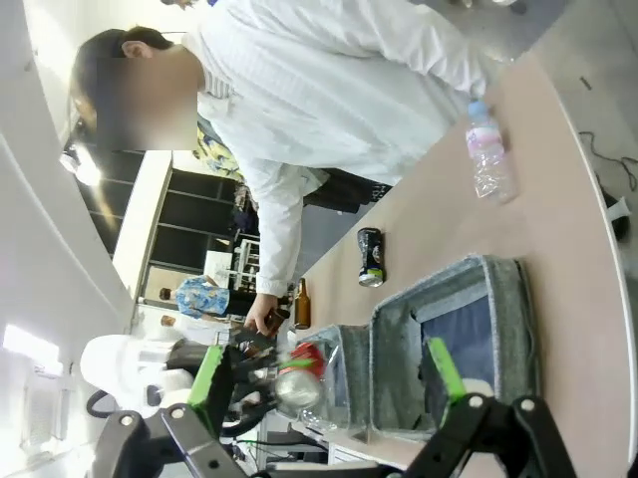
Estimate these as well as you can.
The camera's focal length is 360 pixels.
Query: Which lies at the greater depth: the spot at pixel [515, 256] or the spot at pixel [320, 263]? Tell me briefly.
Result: I think the spot at pixel [320, 263].
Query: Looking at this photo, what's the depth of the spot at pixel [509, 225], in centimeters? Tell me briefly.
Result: It's about 45.1 cm away.
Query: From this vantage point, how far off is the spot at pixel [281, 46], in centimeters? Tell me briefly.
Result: Roughly 55.5 cm from the viewpoint.
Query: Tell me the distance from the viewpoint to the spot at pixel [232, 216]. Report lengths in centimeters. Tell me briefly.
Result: 589.9 cm from the camera.
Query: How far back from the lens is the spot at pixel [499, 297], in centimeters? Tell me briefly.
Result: Approximately 36.7 cm.
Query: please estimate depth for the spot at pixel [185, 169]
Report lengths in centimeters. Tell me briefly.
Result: The camera is 585.5 cm from the spot at pixel [185, 169].
